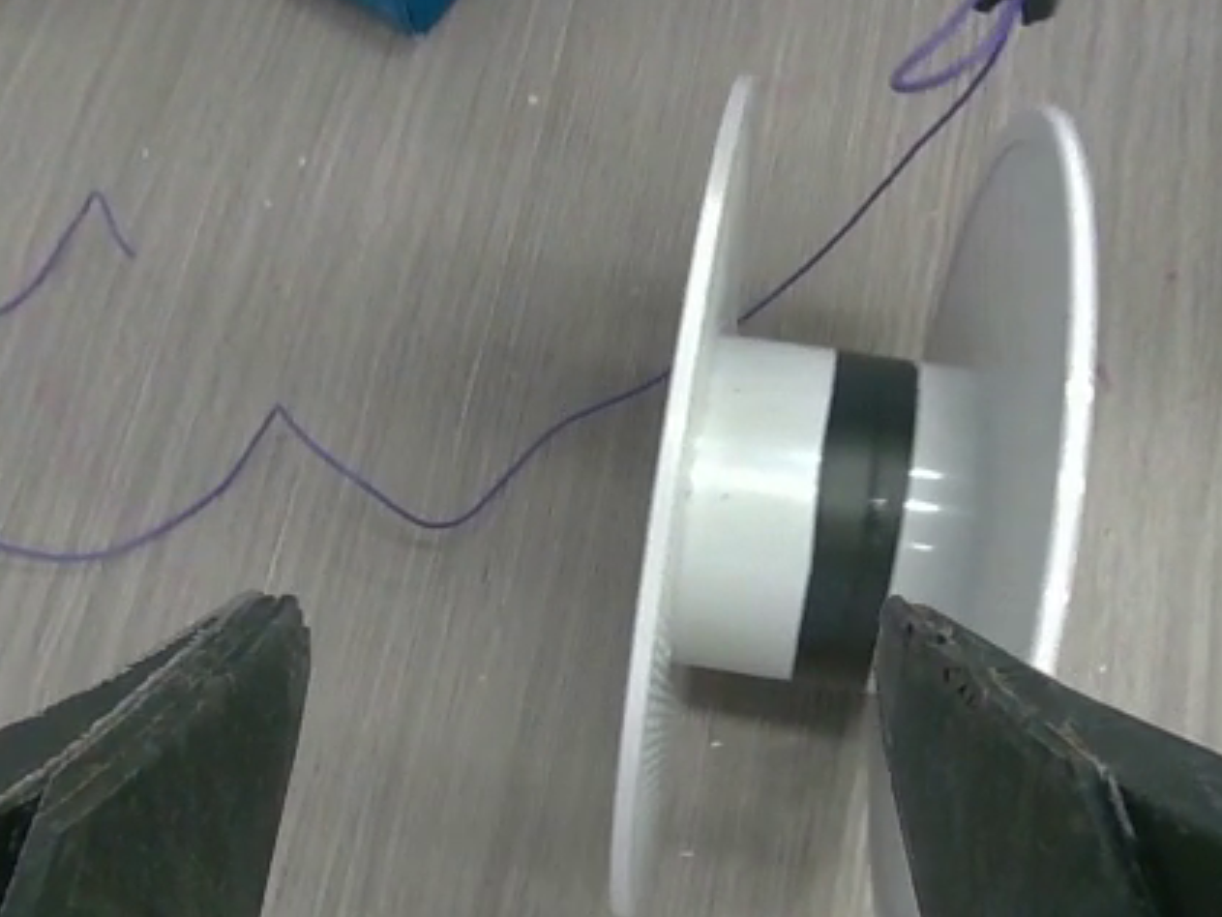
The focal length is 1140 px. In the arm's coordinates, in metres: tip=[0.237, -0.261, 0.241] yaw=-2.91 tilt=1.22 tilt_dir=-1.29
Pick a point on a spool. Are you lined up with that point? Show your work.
Spool: pixel (828, 480)
Going straight down, the gripper lands at: (674, 778)
Error right in the image ~ 0.041 m
Error up in the image ~ 0.050 m
Image right, in the arm's axes = (cos(yaw), sin(yaw)) = (cos(-2.91), sin(-2.91)) = (-0.973, -0.230)
Image up, in the arm's axes = (-sin(yaw), cos(yaw)) = (0.230, -0.973)
Move = error right * image right + error up * image up = 0.041 * (-0.973, -0.230) + 0.050 * (0.230, -0.973) = (-0.028, -0.058) m
New position = tip + move = (0.237, -0.261) + (-0.028, -0.058) = (0.209, -0.319) m
Length of the move = sqrt((-0.028)**2 + (-0.058)**2) = 0.064 m
Lined up (within 0.02 m)? 0.064 >= 0.02, so no
